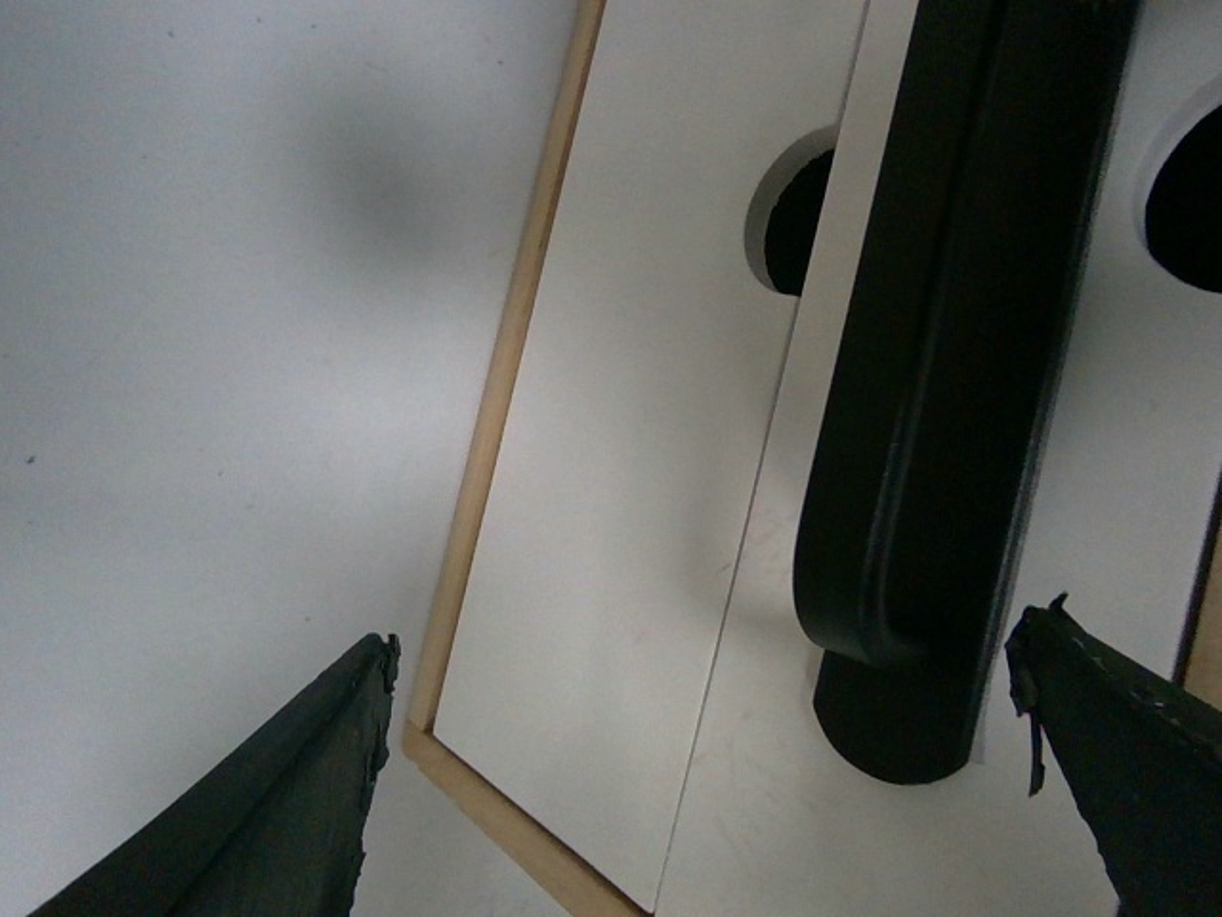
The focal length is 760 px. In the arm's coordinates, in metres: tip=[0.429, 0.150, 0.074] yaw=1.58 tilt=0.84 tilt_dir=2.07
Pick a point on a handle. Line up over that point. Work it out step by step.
Handle: pixel (951, 344)
Going straight down, the gripper lands at: (238, 473)
Error right in the image ≈ 0.036 m
Error up in the image ≈ 0.039 m
Image right, in the arm's axes = (cos(yaw), sin(yaw)) = (cos(1.58), sin(1.58)) = (-0.009, 1.000)
Image up, in the arm's axes = (-sin(yaw), cos(yaw)) = (-1.000, -0.009)
Move = error right × image right + error up × image up = 0.036 × (-0.009, 1.000) + 0.039 × (-1.000, -0.009) = (-0.039, 0.036) m
Target = tip + move = (0.429, 0.150) + (-0.039, 0.036) = (0.390, 0.186) m
Length of the move = √((-0.039)² + 0.036²) = 0.053 m
Lined up to begin with (within 0.02 m)? 0.053 ≥ 0.02, so no
